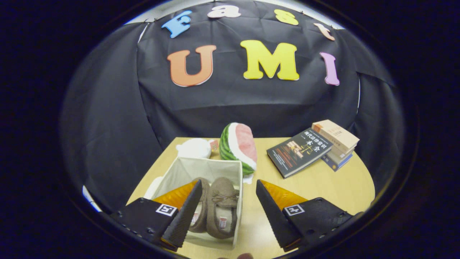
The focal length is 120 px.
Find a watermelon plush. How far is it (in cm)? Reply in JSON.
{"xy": [237, 145], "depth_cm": 40.6}
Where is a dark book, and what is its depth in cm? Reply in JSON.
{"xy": [302, 149], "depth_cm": 41.4}
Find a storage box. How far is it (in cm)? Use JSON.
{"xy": [187, 168], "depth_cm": 31.4}
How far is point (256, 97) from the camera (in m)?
0.661
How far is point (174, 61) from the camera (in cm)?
55.6
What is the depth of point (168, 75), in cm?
60.1
